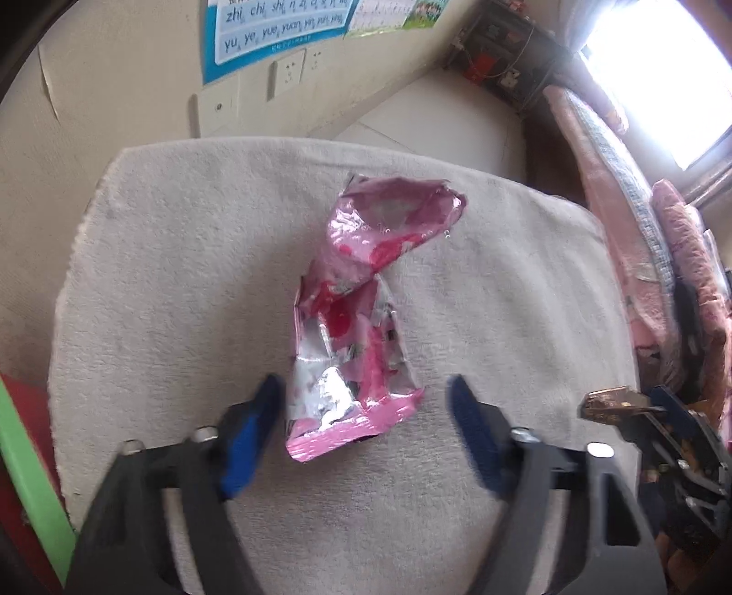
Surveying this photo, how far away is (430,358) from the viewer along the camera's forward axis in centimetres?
14.5

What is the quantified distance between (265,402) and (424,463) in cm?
8.8

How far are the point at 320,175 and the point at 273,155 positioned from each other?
0.035m

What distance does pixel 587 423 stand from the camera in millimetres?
172

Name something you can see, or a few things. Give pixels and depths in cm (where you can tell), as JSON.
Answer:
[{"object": "box", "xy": [609, 403]}, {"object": "crumpled pink foil wrapper", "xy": [357, 321], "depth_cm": 12.2}, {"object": "white cloth-covered table", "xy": [183, 275], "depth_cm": 11.9}]

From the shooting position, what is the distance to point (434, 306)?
156mm

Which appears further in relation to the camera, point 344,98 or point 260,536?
point 344,98

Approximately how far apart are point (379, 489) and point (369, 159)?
0.202m

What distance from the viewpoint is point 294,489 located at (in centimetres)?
10.5

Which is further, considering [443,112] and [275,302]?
[443,112]

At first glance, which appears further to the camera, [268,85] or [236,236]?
[268,85]

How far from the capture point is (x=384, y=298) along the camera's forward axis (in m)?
0.128

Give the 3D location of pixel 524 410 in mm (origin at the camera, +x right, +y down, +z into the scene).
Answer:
(102, 66, 155)

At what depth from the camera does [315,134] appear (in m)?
0.666

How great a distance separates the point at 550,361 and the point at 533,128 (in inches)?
69.43

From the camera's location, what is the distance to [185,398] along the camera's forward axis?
0.338ft

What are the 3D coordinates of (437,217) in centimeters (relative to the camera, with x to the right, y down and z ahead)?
(3.4, -4.5, 13.0)

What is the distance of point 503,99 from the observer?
4.739 feet
